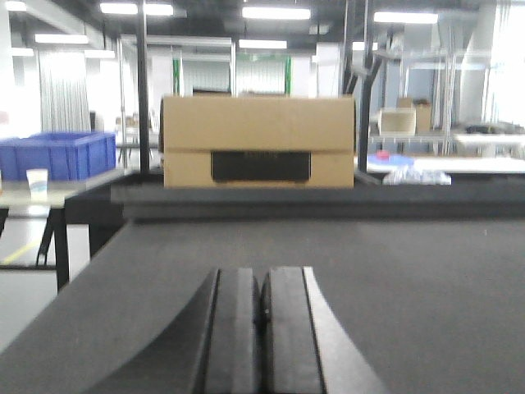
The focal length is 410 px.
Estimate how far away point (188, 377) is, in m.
0.065
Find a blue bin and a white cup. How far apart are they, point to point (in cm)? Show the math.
Blue bin: at (74, 156), depth ~ 143.8 cm
White cup: at (37, 176), depth ~ 135.4 cm
Offset in the image plane ~ 11.1 cm
Depth offset = 143.8 - 135.4 = 8.4 cm
Distance = sqrt(offset in the image plane**2 + depth offset**2) = sqrt(11.1**2 + 8.4**2) = 13.9 cm
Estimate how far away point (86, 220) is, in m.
1.287
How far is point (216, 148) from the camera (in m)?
0.938
